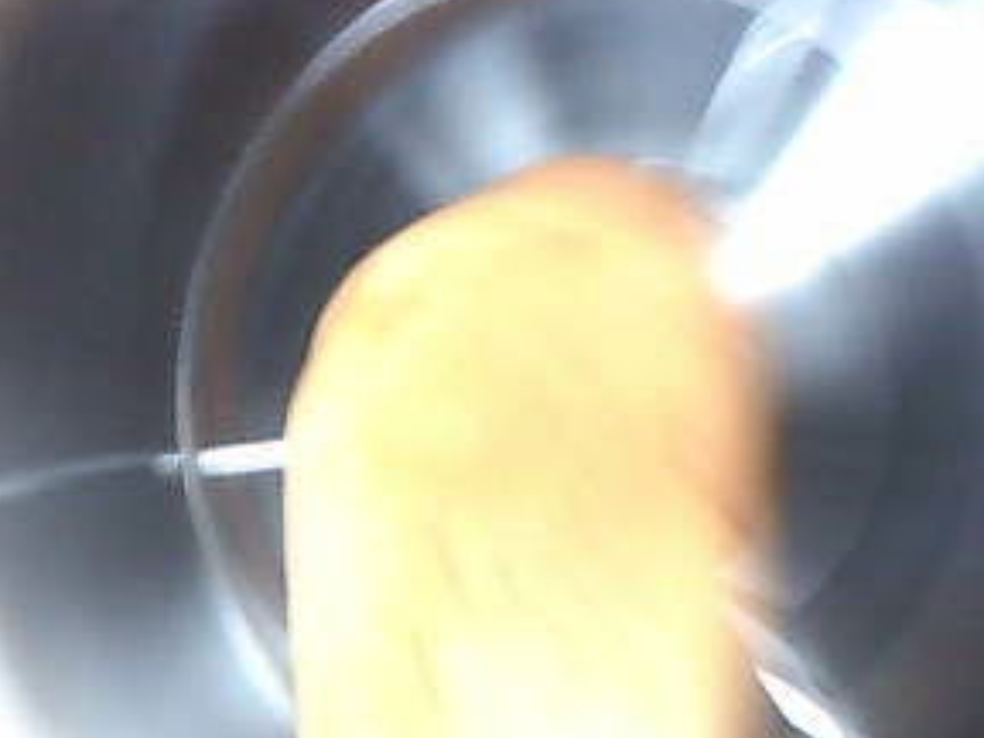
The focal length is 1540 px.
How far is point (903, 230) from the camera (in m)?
0.266
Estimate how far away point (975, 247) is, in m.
0.266
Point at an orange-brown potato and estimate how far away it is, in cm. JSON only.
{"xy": [534, 415], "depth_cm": 16.8}
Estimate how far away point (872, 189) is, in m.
0.265
